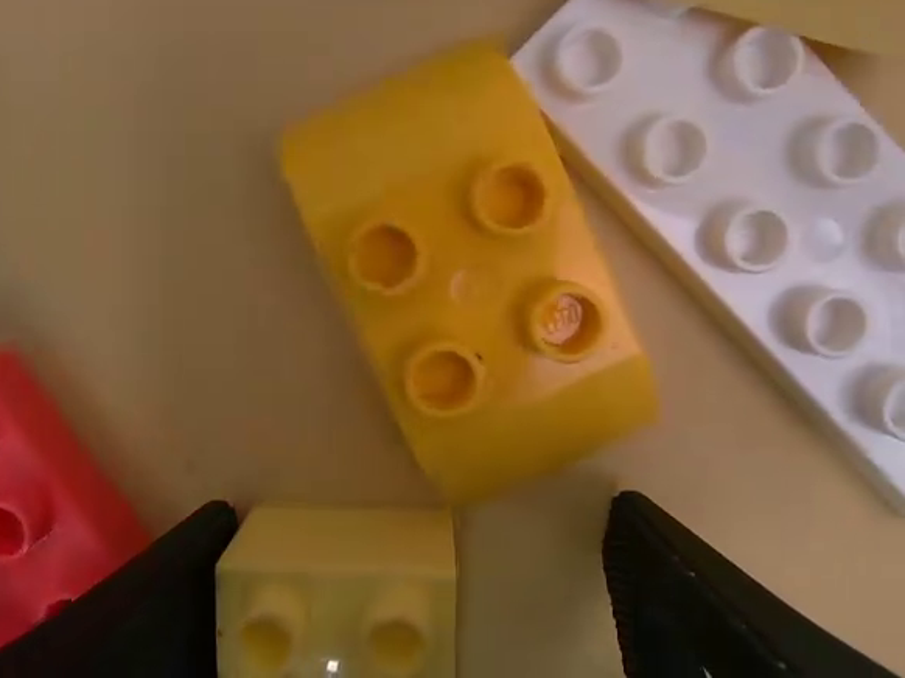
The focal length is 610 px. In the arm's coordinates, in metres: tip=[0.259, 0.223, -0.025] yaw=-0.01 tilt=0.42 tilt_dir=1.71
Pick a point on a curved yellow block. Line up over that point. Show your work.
Curved yellow block: pixel (462, 265)
Where the gripper would land: (423, 530)
Error right in the picture ≈ 0.006 m
Error up in the picture ≈ 0.041 m
Picture right, in the arm's axes = (cos(yaw), sin(yaw)) = (cos(-0.01), sin(-0.01)) = (1.000, -0.010)
Picture up, in the arm's axes = (-sin(yaw), cos(yaw)) = (0.010, 1.000)
Move = error right * picture right + error up * picture up = 0.006 * (1.000, -0.010) + 0.041 * (0.010, 1.000) = (0.006, 0.041) m
New position = tip + move = (0.259, 0.223) + (0.006, 0.041) = (0.265, 0.264) m
Length of the move = sqrt(0.006^2 + 0.041^2) = 0.041 m
Lined up already (within 0.02 m)? 0.041 >= 0.02, so no
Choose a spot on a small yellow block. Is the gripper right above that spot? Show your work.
Small yellow block: pixel (338, 576)
Where the gripper would land: (423, 530)
Error right in the picture ≈ -0.011 m
Error up in the picture ≈ 0.000 m
Picture right, in the arm's axes = (cos(yaw), sin(yaw)) = (cos(-0.01), sin(-0.01)) = (1.000, -0.010)
Picture up, in the arm's axes = (-sin(yaw), cos(yaw)) = (0.010, 1.000)
Move = error right * picture right + error up * picture up = -0.011 * (1.000, -0.010) + 0.000 * (0.010, 1.000) = (-0.011, 0.000) m
New position = tip + move = (0.259, 0.223) + (-0.011, 0.000) = (0.248, 0.223) m
Length of the move = sqrt((-0.011)^2 + 0.000^2) = 0.011 m
Lined up (within 0.02 m)? 0.011 < 0.02, so yes
